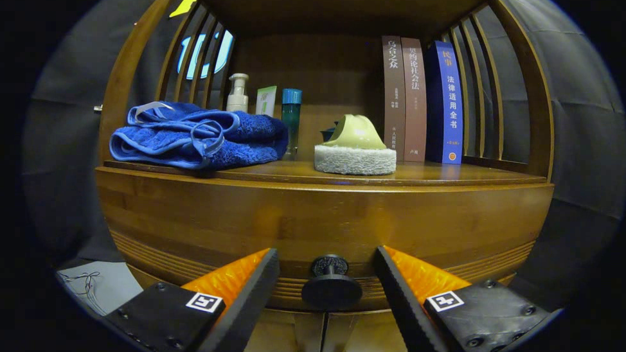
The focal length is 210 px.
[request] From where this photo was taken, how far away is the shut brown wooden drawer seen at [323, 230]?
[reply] 5.3 inches
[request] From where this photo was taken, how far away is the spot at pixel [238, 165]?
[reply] 6.9 inches
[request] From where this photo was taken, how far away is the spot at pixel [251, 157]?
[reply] 7.5 inches
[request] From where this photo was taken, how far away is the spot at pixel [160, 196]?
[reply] 5.4 inches
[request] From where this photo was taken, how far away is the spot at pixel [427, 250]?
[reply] 5.4 inches
